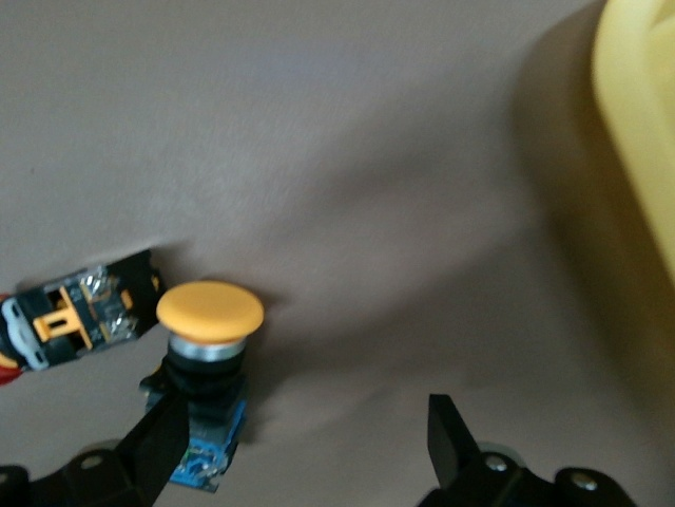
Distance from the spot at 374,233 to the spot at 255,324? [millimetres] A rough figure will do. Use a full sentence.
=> Measured point to point, the spot at 255,324 and the spot at 374,233 are 59 millimeters apart.
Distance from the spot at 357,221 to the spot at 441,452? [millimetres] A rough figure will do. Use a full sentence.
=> Measured point to point, the spot at 441,452 and the spot at 357,221 are 88 millimeters apart.
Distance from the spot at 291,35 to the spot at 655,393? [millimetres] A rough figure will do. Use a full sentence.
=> Measured point to point, the spot at 655,393 and the spot at 291,35 are 207 millimeters apart.
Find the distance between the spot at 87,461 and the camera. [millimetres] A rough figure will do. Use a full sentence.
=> The spot at 87,461 appears at a camera distance of 104 millimeters.
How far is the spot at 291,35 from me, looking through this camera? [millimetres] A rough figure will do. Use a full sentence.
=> The depth of the spot at 291,35 is 152 millimeters.
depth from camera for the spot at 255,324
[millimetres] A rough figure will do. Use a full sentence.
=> Relative to the camera, the spot at 255,324 sits at a depth of 155 millimeters.
